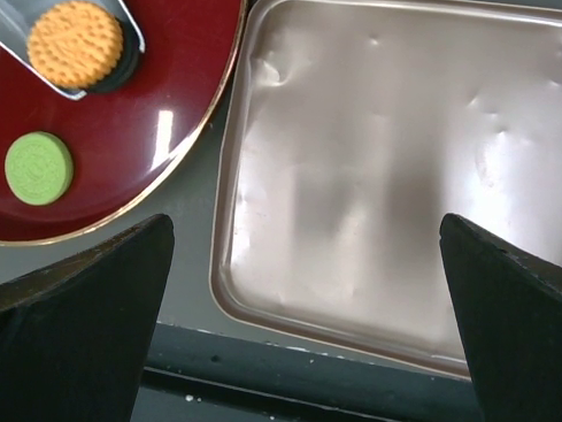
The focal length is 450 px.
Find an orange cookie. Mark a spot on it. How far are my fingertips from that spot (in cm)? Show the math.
Where the fingertips would meet: at (305, 224), depth ≈ 14.9 cm
Orange cookie: at (75, 43), depth ≈ 23.6 cm
Ahead = object depth − fingertip depth = 23.6 − 14.9 = 8.7 cm
Right of the fingertips ≈ -12.4 cm
Down from the fingertips ≈ -8.4 cm
Distance = √(ahead² + right² + down²) = √(8.7² + (-12.4)² + (-8.4)²) = 17.3 cm
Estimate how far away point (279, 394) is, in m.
0.273
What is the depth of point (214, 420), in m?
0.266
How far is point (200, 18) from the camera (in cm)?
25.7
